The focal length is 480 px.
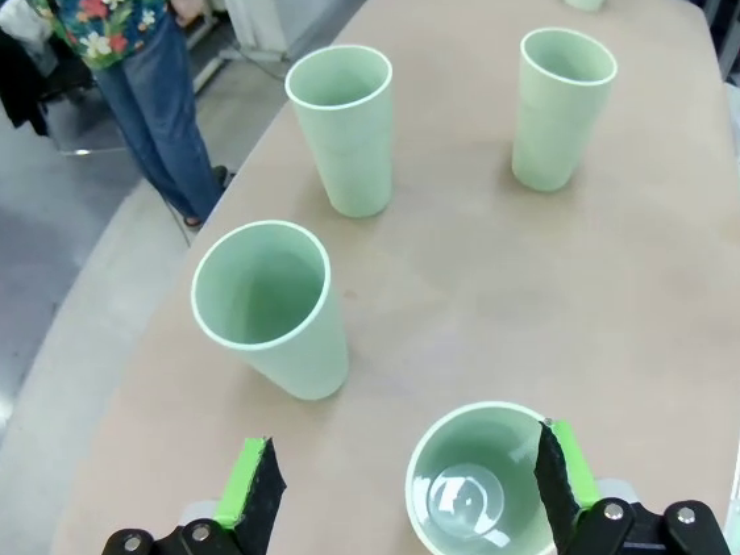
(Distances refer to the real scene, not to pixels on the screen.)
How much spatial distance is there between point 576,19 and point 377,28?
0.33 metres

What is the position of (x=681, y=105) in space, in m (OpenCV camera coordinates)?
(0.438, -0.249, 0.544)

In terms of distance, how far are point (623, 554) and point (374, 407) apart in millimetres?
325

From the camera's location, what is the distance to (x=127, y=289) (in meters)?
1.60

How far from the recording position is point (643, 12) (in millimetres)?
667

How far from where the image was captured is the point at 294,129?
57.0 cm

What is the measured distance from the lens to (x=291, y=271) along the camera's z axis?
338 mm

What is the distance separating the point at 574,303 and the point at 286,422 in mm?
287

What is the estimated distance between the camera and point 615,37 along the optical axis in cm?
62.7

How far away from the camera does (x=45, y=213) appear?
186.4 cm

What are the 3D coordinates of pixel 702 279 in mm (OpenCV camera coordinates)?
(352, -2, 420)

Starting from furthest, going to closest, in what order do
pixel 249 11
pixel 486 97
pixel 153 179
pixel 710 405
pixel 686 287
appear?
pixel 249 11 → pixel 153 179 → pixel 486 97 → pixel 686 287 → pixel 710 405

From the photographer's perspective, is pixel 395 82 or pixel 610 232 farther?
pixel 395 82

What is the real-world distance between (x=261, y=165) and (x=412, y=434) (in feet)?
1.16

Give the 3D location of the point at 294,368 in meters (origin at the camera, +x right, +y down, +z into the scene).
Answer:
(-0.050, 0.060, 0.308)

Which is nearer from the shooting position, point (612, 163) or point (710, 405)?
point (710, 405)

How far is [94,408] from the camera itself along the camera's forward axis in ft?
4.55

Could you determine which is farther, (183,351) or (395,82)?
(395,82)

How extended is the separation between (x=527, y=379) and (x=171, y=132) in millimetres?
1180

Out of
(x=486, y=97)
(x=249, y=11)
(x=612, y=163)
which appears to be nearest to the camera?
(x=612, y=163)

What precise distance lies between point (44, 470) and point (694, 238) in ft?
6.10

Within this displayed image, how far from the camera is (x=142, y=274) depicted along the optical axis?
1.62 metres

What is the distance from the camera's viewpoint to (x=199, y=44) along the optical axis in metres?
2.33
